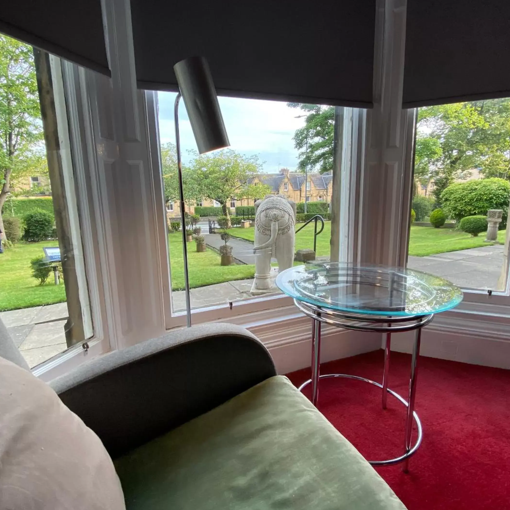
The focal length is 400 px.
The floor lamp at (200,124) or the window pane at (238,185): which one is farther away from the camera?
The window pane, by depth.
